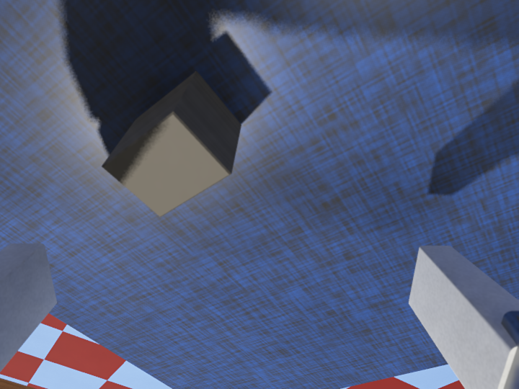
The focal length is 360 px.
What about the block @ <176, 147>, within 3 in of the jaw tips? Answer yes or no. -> Yes.
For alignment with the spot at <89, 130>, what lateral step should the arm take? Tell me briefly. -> 1.9 in left to line up with the spot at <89, 130>.
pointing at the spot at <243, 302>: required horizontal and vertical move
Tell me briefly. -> Move 0.0 in right and 2.1 in down.
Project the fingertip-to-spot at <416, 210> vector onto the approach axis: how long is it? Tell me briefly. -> I'd say 1.3 in.
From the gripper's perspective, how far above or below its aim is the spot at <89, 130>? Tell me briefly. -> Go 1.4 in up.
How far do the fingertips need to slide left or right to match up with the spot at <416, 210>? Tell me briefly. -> I'd say 2.6 in right.
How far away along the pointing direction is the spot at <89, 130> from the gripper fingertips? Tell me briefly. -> 1.3 in.
